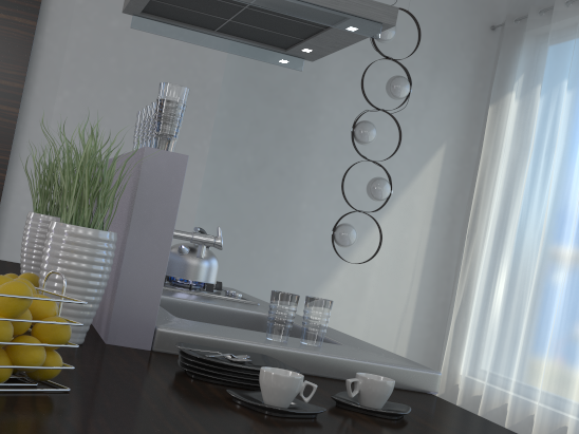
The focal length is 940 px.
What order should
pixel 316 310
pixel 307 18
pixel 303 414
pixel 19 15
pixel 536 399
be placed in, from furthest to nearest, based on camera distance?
pixel 536 399 → pixel 19 15 → pixel 307 18 → pixel 316 310 → pixel 303 414

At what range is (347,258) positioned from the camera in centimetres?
678

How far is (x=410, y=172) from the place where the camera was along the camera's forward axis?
691 cm

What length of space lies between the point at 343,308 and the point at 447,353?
2.63 ft

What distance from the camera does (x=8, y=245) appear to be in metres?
5.26

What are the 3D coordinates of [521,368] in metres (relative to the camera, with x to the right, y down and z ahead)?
(1.43, 0.93, 5.76)

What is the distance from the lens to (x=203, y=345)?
6.99 feet

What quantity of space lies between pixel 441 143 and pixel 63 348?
17.7 ft

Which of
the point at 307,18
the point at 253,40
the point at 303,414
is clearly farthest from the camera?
the point at 253,40

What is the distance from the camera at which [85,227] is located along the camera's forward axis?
6.32ft

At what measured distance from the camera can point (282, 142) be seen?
6.62 meters

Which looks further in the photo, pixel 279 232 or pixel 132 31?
pixel 279 232

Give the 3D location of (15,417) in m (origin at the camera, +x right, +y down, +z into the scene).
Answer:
(-0.35, 0.26, 1.20)

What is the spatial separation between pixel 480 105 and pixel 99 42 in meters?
3.04

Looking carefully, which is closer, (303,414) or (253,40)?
(303,414)

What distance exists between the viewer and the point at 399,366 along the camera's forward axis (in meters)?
2.28

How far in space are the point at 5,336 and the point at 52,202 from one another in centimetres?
152

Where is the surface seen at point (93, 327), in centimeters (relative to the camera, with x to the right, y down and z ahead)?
(-48, 27, 231)

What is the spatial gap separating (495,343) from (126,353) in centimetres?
447

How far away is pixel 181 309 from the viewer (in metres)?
3.13

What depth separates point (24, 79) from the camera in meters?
5.21

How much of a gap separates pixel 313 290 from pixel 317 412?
510cm

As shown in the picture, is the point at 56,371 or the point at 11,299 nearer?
the point at 11,299
